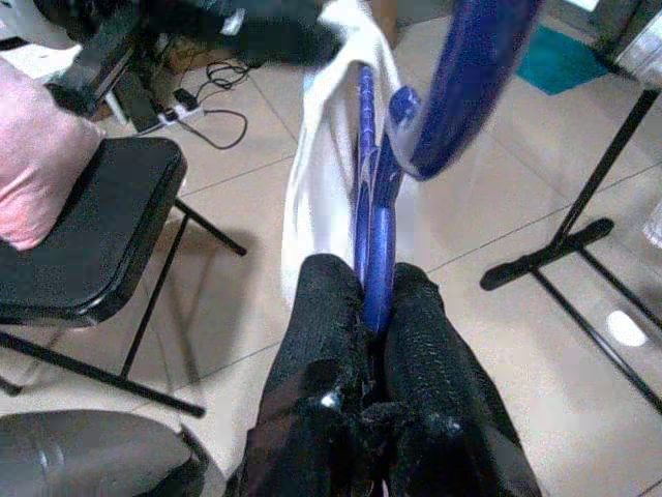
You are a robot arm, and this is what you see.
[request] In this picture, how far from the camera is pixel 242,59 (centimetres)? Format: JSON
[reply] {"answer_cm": 17.8}
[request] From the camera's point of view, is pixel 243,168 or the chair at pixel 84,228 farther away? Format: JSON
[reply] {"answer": "pixel 243,168"}
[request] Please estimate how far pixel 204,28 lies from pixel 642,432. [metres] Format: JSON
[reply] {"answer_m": 0.927}
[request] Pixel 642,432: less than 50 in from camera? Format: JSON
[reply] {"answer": true}
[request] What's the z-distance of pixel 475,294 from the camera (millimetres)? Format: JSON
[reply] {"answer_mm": 916}
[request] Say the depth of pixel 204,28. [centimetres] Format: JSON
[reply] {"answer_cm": 17.1}
